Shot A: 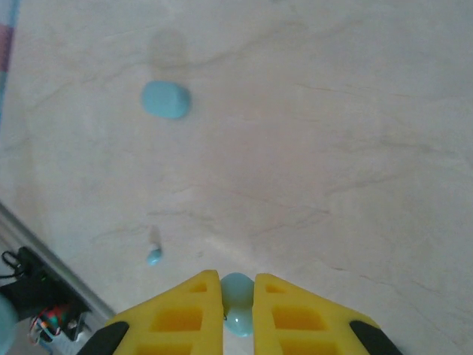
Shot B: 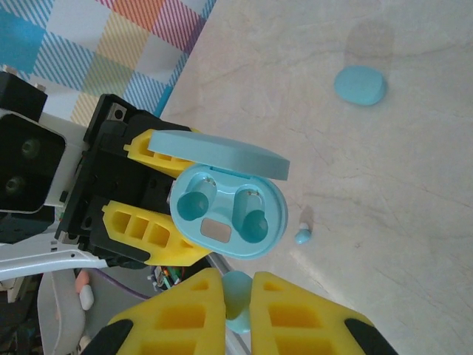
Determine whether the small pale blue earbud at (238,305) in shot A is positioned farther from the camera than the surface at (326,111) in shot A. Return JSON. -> {"result": false}
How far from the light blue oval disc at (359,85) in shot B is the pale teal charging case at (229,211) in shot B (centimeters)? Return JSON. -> {"result_cm": 28.2}
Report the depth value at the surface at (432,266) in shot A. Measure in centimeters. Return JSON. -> {"result_cm": 24.3}
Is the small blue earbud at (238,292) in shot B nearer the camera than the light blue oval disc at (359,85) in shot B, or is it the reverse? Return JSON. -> {"result": "small blue earbud"}
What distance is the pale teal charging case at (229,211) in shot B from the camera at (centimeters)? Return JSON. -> {"result_cm": 13.3}
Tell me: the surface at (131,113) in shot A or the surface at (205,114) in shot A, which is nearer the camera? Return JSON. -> {"result": "surface at (205,114) in shot A"}
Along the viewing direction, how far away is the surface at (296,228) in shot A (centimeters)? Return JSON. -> {"result_cm": 29.7}
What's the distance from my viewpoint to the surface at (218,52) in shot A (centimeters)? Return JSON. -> {"result_cm": 33.0}
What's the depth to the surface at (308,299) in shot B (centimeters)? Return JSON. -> {"result_cm": 7.1}
